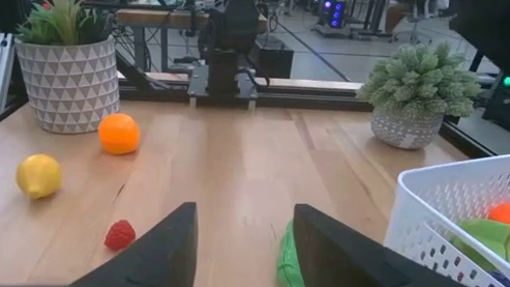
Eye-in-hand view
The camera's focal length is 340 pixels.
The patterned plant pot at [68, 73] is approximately 12.3 centimetres in width.
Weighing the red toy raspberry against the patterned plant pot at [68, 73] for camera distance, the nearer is the red toy raspberry.
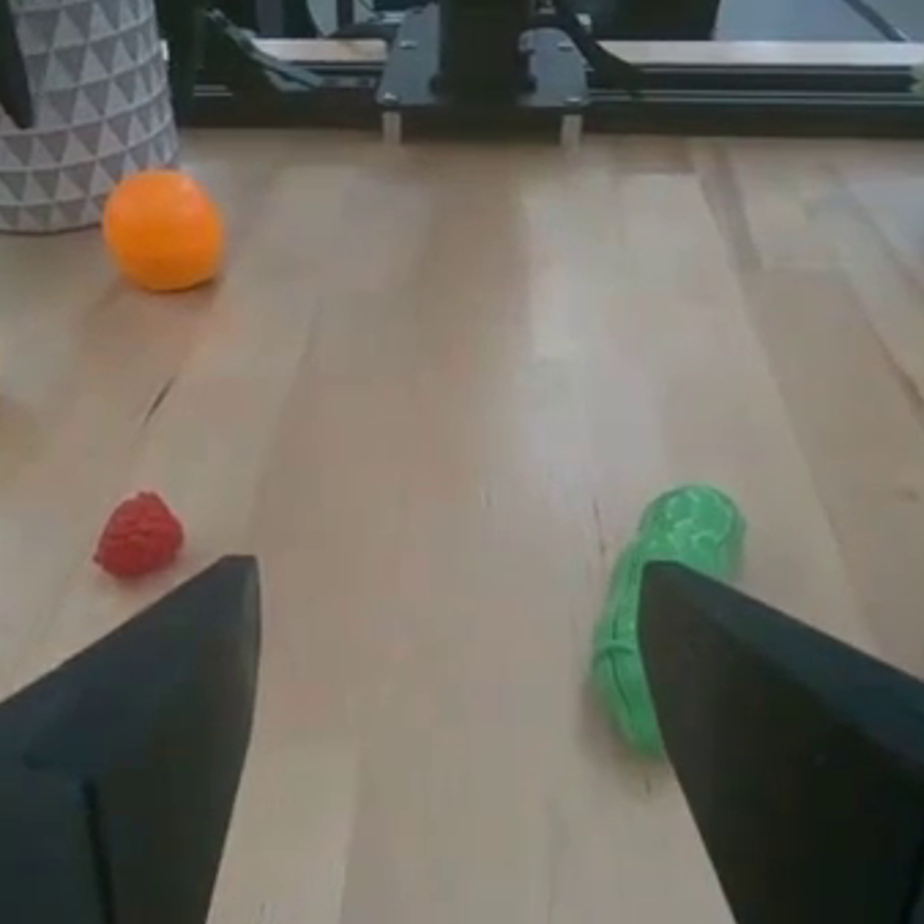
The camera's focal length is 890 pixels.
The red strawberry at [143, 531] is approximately 2.7 centimetres in width.
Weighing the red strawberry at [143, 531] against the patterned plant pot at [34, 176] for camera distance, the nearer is the red strawberry.
